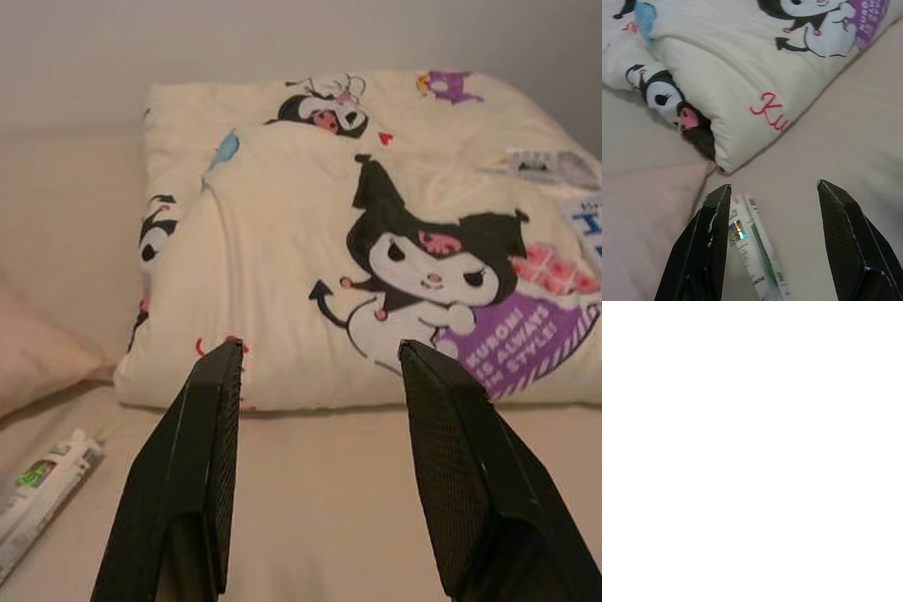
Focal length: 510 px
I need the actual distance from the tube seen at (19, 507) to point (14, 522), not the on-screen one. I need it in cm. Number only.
1.2
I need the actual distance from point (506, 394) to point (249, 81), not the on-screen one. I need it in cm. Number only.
69.7
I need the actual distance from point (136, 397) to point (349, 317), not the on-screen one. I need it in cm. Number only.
19.4
